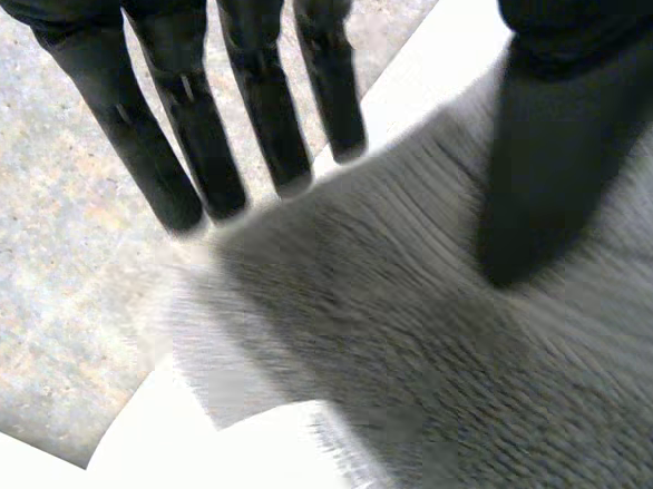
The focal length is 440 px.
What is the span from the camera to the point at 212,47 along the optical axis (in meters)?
0.505

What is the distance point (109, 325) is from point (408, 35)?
535 millimetres

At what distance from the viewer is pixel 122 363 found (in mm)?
512

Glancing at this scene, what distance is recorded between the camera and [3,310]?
1.509 ft

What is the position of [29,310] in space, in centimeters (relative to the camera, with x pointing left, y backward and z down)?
(32.7, -46.9, 7.3)

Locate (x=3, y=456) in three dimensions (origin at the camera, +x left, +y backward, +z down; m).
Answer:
(0.330, -0.434, 0.217)

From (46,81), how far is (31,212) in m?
0.138

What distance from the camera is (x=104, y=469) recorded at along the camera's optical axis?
43.9 cm

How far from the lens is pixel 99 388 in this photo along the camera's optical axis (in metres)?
0.506

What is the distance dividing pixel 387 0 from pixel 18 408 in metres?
0.671

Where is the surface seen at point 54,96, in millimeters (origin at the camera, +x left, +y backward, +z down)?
(287, -452, -156)

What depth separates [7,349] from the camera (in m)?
0.466

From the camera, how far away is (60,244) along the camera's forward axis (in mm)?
472

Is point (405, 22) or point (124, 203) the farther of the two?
point (405, 22)

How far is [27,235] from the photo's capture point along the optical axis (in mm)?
459

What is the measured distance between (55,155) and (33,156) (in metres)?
0.020

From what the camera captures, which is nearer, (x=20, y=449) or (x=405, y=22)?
(x=20, y=449)

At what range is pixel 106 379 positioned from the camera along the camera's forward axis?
50.7 centimetres

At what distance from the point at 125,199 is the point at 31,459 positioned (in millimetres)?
297

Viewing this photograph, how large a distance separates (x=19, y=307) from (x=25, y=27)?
293mm
